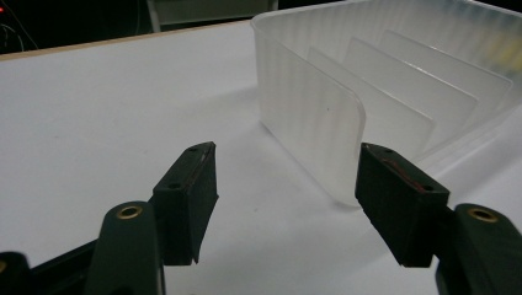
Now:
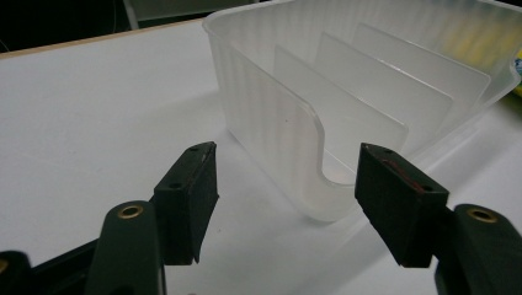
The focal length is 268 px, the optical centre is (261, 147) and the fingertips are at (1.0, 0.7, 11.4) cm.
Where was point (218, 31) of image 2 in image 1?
[263, 30]
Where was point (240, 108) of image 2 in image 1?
[278, 100]
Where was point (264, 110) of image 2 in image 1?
[305, 100]
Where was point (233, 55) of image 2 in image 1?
[279, 50]
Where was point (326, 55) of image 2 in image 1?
[355, 58]
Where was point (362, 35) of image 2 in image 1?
[388, 40]
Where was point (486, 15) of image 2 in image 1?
[508, 26]
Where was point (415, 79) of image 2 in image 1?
[441, 78]
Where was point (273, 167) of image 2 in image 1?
[306, 156]
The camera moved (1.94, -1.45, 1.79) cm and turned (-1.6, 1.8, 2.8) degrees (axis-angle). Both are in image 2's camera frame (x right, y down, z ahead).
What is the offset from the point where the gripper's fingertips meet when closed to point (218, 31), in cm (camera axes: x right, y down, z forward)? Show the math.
Same point in image 1: (263, 30)
Lens distortion: small
Without the rotation = (263, 30) rotated by (1.6, -1.8, -2.8) degrees = (249, 21)
Disparity in x = 249 − 218 = 31 px
Pixels from centre = 249 − 261 = -12 px
Depth = (focal length × move right − pixels from centre × move ahead) / disparity = (268 × 1.94 − (-12) × 1.79) / 31 = (519.92 − (-21.48)) / 31 = 541.4 / 31 = 17.5 cm
Right of the camera = (x − centre x) × depth / focal length = (218 − 261) × 17.5 / 268 = -2.8 cm
Down from the camera = (y − centre y) × depth / focal length = (31 − 147) × 17.5 / 268 = -7.6 cm
Offset = (right, down, depth) − fingertips = (-2.8, -7.6, 17.5) − (1.0, 0.7, 11.4) = (-3.8, -8.3, 6.1) cm
Is that point where the fingertips would close? no
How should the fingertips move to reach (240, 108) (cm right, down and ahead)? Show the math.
Same point in image 1: (278, 100)
Lens distortion: small
Without the rotation = (278, 100) rotated by (1.6, -1.8, -2.8) degrees = (267, 92)
Disparity in x = 267 − 240 = 27 px
Pixels from centre = 267 − 261 = 6 px
Depth = (focal length × move right − pixels from centre × move ahead) / disparity = (268 × 1.94 − 6 × 1.79) / 27 = (519.92 − 10.74) / 27 = 509.18 / 27 = 18.9 cm
Right of the camera = (x − centre x) × depth / focal length = (240 − 261) × 18.9 / 268 = -1.5 cm
Down from the camera = (y − centre y) × depth / focal length = (108 − 147) × 18.9 / 268 = -2.8 cm
Offset = (right, down, depth) − fingertips = (-1.5, -2.8, 18.9) − (1.0, 0.7, 11.4) = (-2.5, -3.5, 7.5) cm
Is that point where the fingertips would close? no
